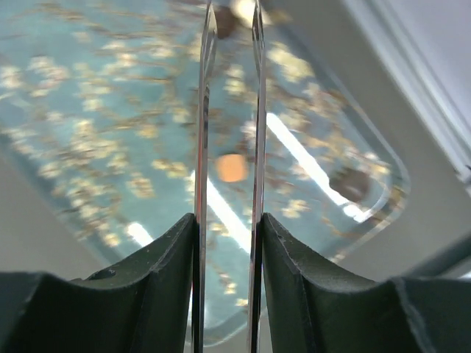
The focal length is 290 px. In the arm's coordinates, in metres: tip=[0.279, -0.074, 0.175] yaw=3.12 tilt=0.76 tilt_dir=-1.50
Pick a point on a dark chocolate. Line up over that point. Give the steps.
Dark chocolate: pixel (351, 184)
Spot straight below the gripper: (242, 181)
Offset right in the picture ≈ 0.106 m
Offset up in the picture ≈ 0.000 m
Picture right, in the arm's axes = (cos(yaw), sin(yaw)) = (cos(3.12), sin(3.12)) = (-1.000, 0.022)
Picture up, in the arm's axes = (-sin(yaw), cos(yaw)) = (-0.022, -1.000)
Move = offset right × picture right + offset up × picture up = 0.106 × (-1.000, 0.022) + 0.000 × (-0.022, -1.000) = (-0.106, 0.002) m
Goal = tip + move = (0.279, -0.074) + (-0.106, 0.002) = (0.173, -0.072) m
Distance to move = √((-0.106)² + 0.002²) = 0.106 m
Lined up before the move (within 0.02 m)? 0.106 ≥ 0.02, so no
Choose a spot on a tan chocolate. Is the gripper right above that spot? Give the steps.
Tan chocolate: pixel (232, 168)
Spot straight below the gripper: (242, 181)
Offset right in the picture ≈ -0.009 m
Offset up in the picture ≈ 0.014 m
Picture right, in the arm's axes = (cos(yaw), sin(yaw)) = (cos(3.12), sin(3.12)) = (-1.000, 0.022)
Picture up, in the arm's axes = (-sin(yaw), cos(yaw)) = (-0.022, -1.000)
Move = offset right × picture right + offset up × picture up = -0.009 × (-1.000, 0.022) + 0.014 × (-0.022, -1.000) = (0.009, -0.014) m
Goal = tip + move = (0.279, -0.074) + (0.009, -0.014) = (0.288, -0.088) m
Distance to move = √(0.009² + (-0.014)²) = 0.017 m
Lined up (within 0.02 m)? 0.017 < 0.02, so yes
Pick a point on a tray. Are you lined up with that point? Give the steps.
Tray: pixel (88, 132)
Spot straight below the gripper: (242, 181)
Offset right in the picture ≈ -0.164 m
Offset up in the picture ≈ 0.049 m
Picture right, in the arm's axes = (cos(yaw), sin(yaw)) = (cos(3.12), sin(3.12)) = (-1.000, 0.022)
Picture up, in the arm's axes = (-sin(yaw), cos(yaw)) = (-0.022, -1.000)
Move = offset right × picture right + offset up × picture up = -0.164 × (-1.000, 0.022) + 0.049 × (-0.022, -1.000) = (0.163, -0.053) m
Goal = tip + move = (0.279, -0.074) + (0.163, -0.053) = (0.442, -0.127) m
Distance to move = √(0.163² + (-0.053)²) = 0.171 m
Lined up (within 0.02 m)? 0.171 ≥ 0.02, so no
